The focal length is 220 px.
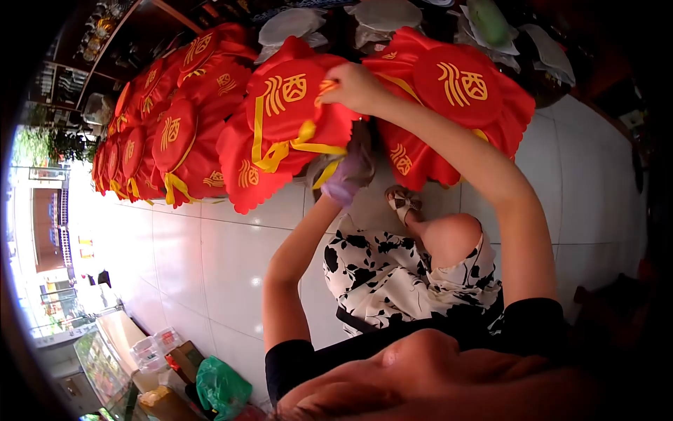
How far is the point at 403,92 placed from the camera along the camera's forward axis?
341mm

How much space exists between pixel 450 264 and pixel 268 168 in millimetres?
373

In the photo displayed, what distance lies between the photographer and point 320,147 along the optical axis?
38.7 centimetres

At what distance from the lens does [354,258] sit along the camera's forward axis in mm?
561

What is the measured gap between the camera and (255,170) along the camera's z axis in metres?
0.465

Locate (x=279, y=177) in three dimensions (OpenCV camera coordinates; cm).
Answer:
(-11.5, -6.9, 43.5)

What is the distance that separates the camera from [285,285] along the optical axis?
0.361m

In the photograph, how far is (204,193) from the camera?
52.2cm

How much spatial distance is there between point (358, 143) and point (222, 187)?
14.94 inches

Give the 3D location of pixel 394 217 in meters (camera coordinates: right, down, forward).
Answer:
(0.238, 0.030, 0.835)

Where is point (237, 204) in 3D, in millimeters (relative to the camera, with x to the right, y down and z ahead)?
(-228, -13, 469)

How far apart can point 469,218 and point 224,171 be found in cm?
51.9

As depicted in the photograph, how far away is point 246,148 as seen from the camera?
44.6 centimetres

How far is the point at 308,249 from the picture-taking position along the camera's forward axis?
402mm

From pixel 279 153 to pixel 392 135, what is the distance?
0.750 ft

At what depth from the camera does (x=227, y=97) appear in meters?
0.481
